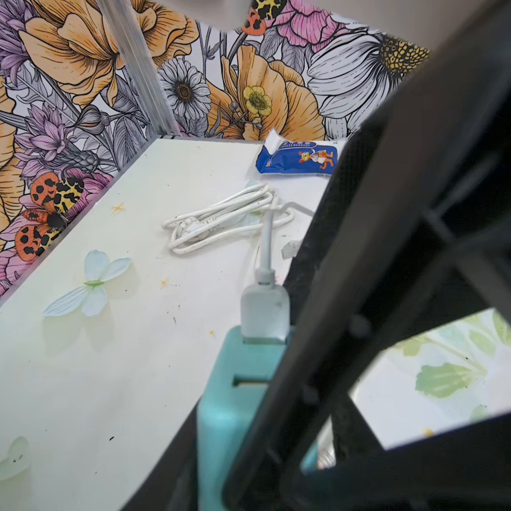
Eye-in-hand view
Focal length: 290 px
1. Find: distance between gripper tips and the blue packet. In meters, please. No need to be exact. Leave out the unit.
0.42
